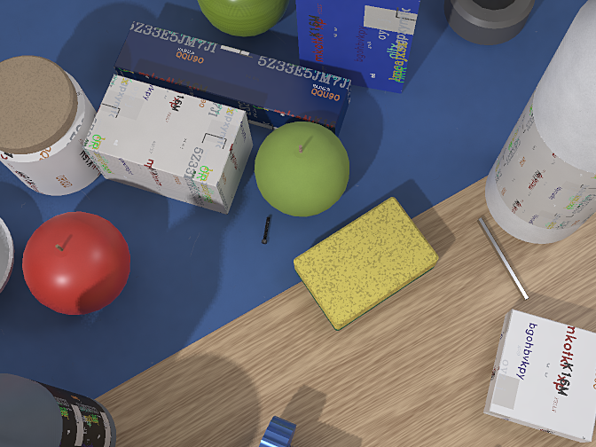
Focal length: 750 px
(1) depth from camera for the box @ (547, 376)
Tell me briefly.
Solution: Close to 565 mm.
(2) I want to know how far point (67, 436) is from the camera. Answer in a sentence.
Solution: It's 476 mm away.
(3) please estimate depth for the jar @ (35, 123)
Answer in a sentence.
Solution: That's 564 mm.
